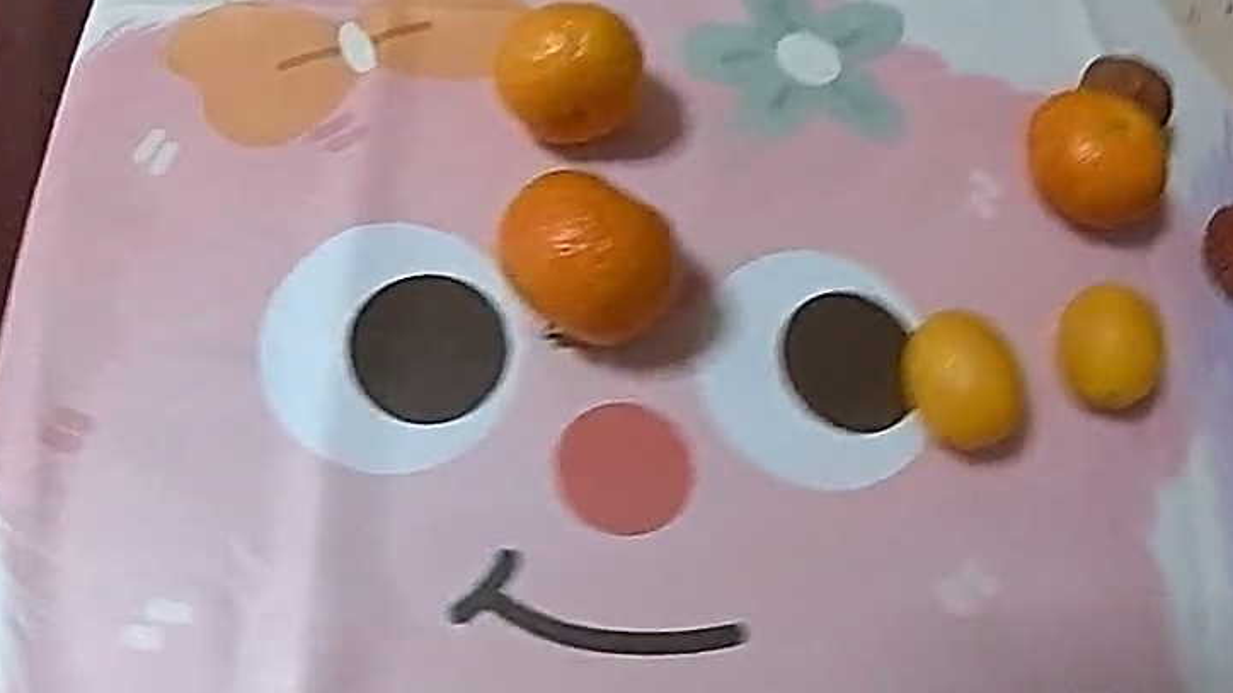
Side to side, the width of the orange at pixel (x=590, y=257) is about 4.4 cm.
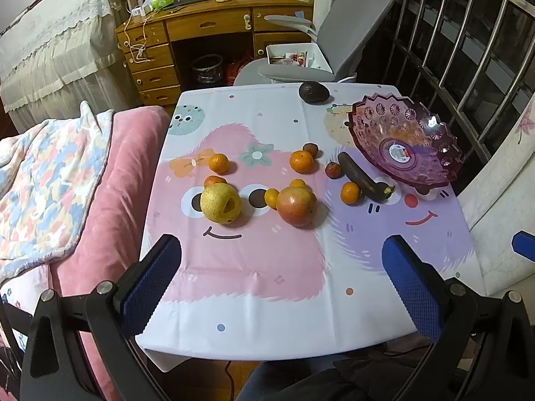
Side to side, the width of the apple at pixel (x=296, y=204) is about 6.5 cm.
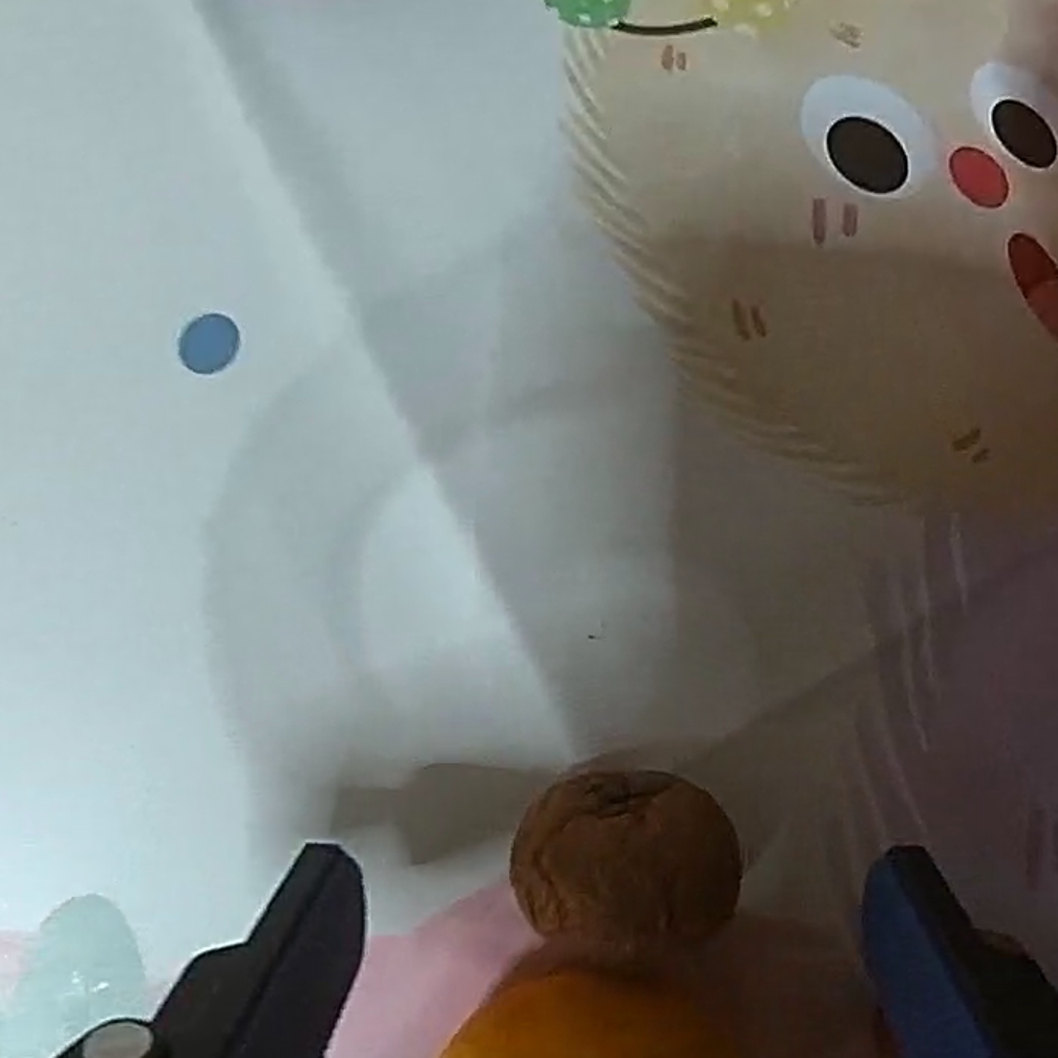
Side to side, the width of the brown wrinkled fruit at pixel (x=627, y=861) is about 3.3 cm.
